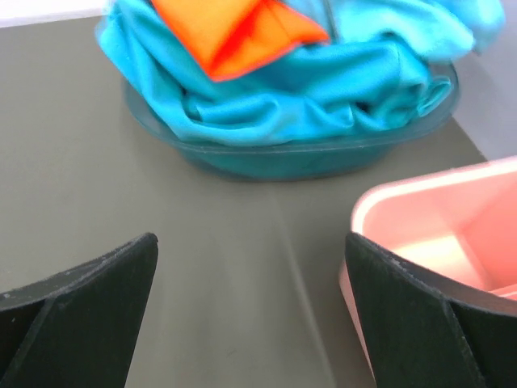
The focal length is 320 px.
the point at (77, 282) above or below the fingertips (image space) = Below.
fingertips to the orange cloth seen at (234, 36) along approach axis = 8 cm.
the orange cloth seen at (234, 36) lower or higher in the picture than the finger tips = Higher.
